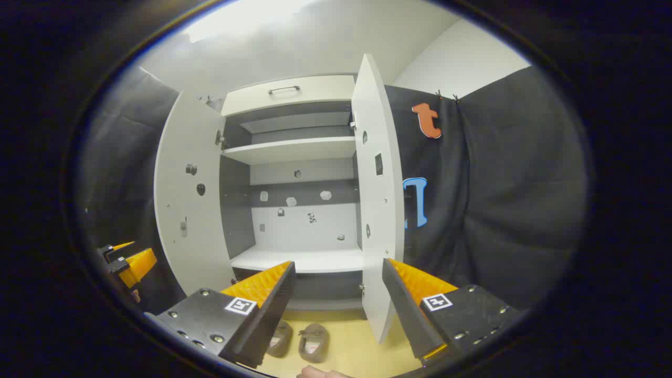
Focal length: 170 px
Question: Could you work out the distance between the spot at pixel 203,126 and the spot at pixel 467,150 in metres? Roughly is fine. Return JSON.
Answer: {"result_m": 1.32}

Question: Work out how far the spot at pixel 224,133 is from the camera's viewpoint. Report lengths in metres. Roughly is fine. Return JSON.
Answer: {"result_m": 0.47}

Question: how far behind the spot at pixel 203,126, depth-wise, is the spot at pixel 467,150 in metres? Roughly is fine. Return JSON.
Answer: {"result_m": 0.46}

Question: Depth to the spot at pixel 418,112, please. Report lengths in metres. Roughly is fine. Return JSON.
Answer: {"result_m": 0.81}

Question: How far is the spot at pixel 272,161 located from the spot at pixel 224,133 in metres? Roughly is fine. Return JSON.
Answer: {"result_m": 0.28}

